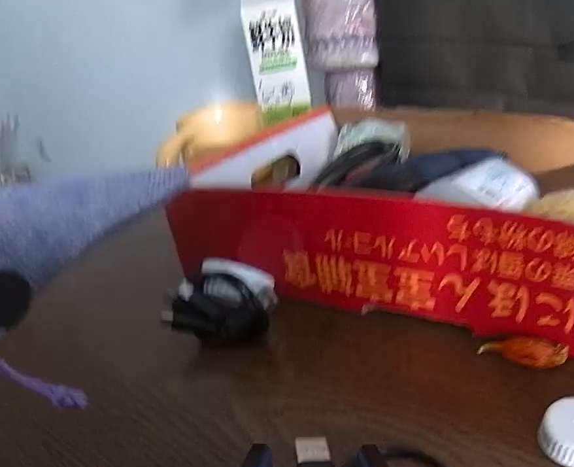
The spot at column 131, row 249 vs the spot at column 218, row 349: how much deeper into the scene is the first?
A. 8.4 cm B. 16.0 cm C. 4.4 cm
B
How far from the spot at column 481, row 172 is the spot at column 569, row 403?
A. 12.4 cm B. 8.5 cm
A
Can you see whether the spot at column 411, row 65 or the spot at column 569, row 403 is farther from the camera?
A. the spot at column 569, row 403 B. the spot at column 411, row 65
B
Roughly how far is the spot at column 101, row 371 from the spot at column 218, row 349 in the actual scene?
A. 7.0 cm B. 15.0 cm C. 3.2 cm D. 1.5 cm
A
